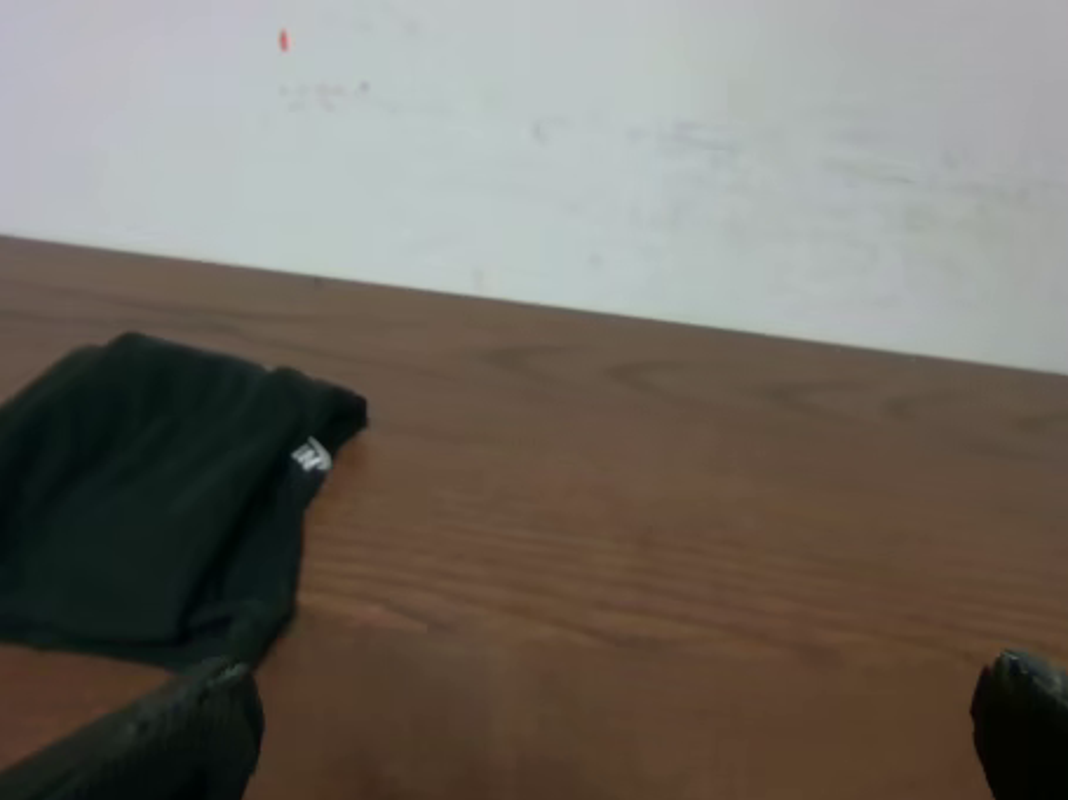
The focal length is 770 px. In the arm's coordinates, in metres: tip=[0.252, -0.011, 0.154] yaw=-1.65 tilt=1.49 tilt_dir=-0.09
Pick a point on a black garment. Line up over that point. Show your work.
Black garment: pixel (95, 531)
Where the gripper would land: below the picture
Gap right in the picture: about -0.186 m
Gap up in the picture: about 0.170 m
Picture right, in the arm's axes = (cos(yaw), sin(yaw)) = (cos(-1.65), sin(-1.65)) = (-0.079, -0.997)
Picture up, in the arm's axes = (-sin(yaw), cos(yaw)) = (0.997, -0.079)
Move = gap right * picture right + gap up * picture up = -0.186 * (-0.079, -0.997) + 0.170 * (0.997, -0.079) = (0.184, 0.172) m
New position = tip + move = (0.252, -0.011) + (0.184, 0.172) = (0.436, 0.161) m
Length of the move = sqrt(0.184^2 + 0.172^2) = 0.252 m
Already lined up (within 0.02 m)? 0.252 >= 0.02, so no
